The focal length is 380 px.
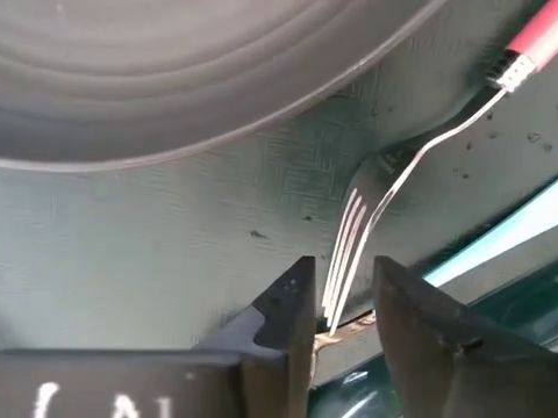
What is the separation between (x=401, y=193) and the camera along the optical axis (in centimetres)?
12.3

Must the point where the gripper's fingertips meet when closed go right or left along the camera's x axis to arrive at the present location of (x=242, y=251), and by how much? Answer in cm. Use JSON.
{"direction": "left", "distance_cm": 3.3}

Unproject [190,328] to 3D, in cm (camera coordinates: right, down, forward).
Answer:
(-3.5, 4.8, 15.3)

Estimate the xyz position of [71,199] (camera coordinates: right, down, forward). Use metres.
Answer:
(-0.077, -0.004, 0.147)

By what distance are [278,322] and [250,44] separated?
8.5 centimetres

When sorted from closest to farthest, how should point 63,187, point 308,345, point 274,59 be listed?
point 308,345 → point 274,59 → point 63,187

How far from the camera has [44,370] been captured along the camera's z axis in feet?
0.122

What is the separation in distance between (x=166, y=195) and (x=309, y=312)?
77 mm

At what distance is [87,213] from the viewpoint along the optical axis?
147mm

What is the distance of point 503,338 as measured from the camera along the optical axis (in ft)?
0.190

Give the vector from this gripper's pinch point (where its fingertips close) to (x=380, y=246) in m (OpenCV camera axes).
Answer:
(0.016, -0.007, 0.022)

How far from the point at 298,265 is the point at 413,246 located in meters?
0.051

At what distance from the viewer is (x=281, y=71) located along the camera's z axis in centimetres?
10.8

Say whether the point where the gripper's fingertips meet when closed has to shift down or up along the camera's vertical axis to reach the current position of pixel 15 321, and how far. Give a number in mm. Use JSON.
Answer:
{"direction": "down", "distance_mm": 27}

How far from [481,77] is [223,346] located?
0.348 ft

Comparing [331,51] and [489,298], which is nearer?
[331,51]

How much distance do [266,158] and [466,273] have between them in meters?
0.081

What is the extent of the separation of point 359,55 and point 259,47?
3.3 cm

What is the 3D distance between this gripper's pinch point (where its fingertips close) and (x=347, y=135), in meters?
0.046

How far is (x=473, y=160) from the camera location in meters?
0.116

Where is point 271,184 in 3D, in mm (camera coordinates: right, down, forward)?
(-2, -9, 131)

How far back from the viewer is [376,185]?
0.401 feet

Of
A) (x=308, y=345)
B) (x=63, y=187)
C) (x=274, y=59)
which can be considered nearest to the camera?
(x=308, y=345)

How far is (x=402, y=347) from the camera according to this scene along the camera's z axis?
82mm

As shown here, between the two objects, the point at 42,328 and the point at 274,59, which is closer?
the point at 274,59

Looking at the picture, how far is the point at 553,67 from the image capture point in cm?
10.5
